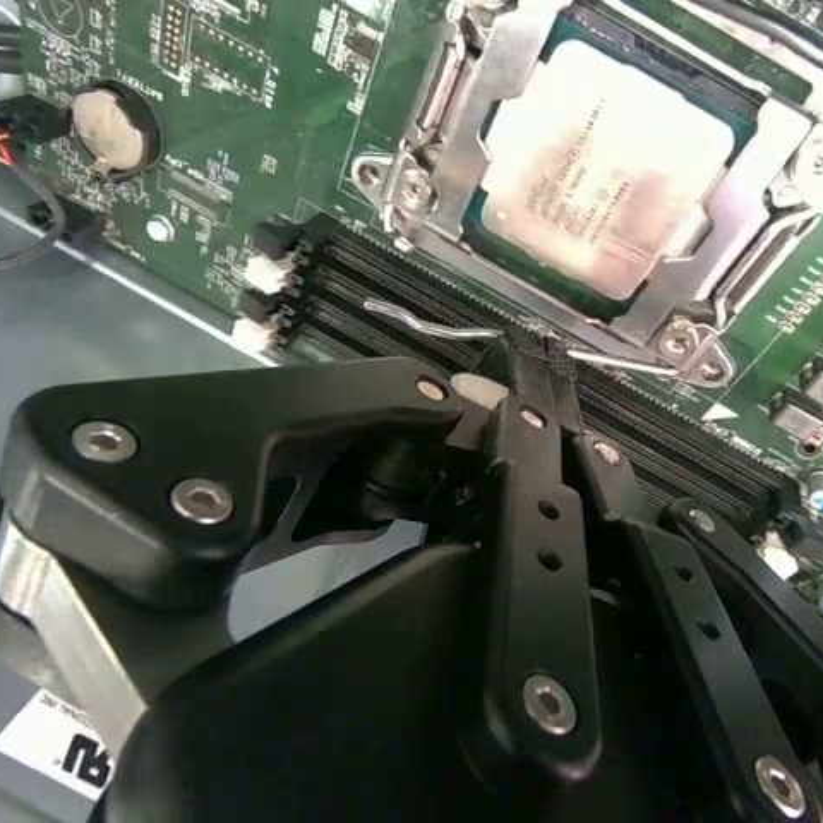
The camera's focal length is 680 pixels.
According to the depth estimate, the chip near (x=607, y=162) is 13.5 cm from the camera.
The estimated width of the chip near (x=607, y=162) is 4.8 cm.
